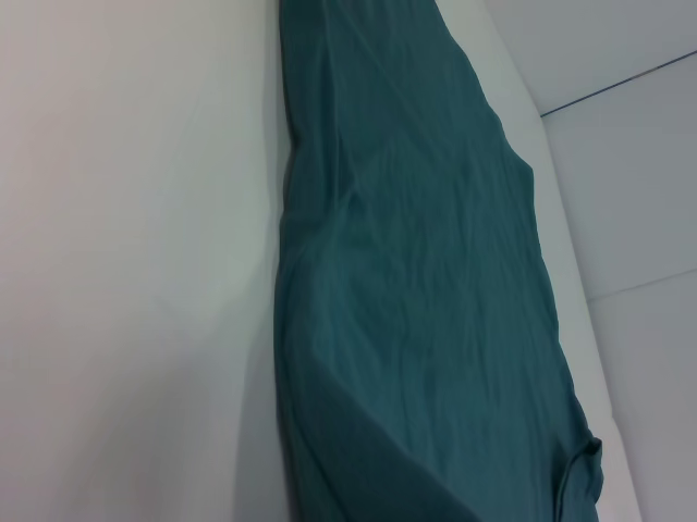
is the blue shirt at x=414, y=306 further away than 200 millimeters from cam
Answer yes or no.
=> yes
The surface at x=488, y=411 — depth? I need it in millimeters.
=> roughly 430 millimeters
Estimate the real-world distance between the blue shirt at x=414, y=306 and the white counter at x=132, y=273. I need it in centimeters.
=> roughly 20.7 centimeters
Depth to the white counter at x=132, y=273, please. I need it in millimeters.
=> roughly 198 millimeters
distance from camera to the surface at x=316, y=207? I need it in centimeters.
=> roughly 30.1 centimeters
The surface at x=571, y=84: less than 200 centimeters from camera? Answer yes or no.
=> yes
